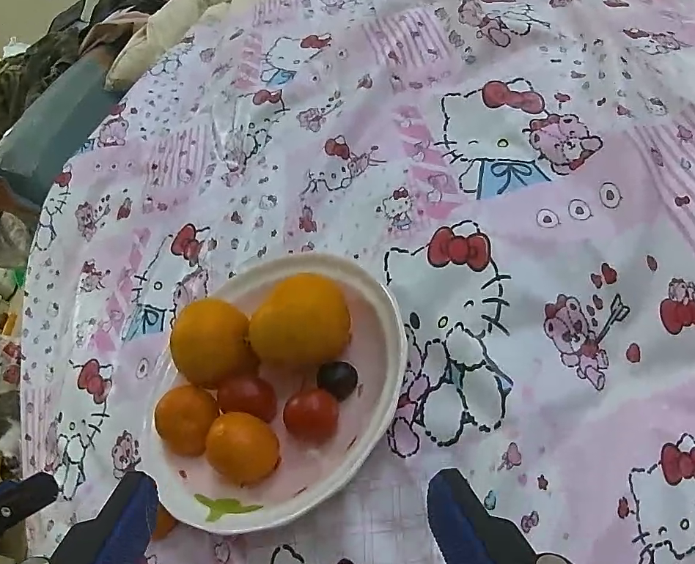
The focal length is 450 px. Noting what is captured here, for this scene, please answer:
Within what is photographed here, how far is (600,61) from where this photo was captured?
277mm

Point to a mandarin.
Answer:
(164,523)

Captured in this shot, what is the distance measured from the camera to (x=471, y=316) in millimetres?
239

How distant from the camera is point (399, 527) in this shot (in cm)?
19.8

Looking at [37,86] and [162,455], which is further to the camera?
[37,86]

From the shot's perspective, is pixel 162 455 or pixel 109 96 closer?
pixel 162 455

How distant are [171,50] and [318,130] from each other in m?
0.456

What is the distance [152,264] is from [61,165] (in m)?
0.287

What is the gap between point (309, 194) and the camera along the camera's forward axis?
1.204ft

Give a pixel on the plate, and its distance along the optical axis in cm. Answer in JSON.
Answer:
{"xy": [388, 342], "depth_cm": 25.2}

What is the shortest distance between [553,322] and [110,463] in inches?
12.89

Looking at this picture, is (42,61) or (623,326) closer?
(623,326)

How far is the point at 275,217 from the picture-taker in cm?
37.2

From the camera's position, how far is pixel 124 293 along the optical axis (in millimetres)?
414

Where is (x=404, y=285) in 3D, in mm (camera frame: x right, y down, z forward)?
(35, 2, 278)

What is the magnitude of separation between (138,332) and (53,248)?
24.0 cm

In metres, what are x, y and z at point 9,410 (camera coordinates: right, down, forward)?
(-1.428, 0.495, 1.472)

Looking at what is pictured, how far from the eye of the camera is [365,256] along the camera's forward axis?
1.015ft

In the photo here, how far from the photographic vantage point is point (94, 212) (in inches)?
20.30
